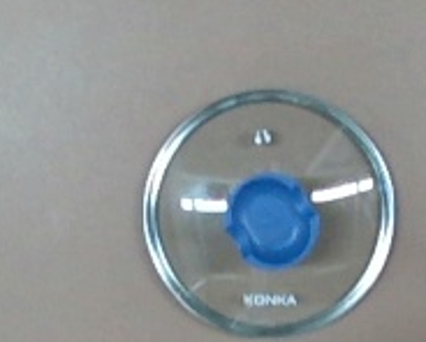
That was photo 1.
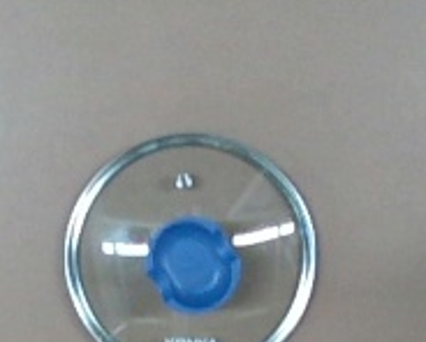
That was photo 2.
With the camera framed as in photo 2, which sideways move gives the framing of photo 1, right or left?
left
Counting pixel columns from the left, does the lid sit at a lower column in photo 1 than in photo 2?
no
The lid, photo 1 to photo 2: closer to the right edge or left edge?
left edge
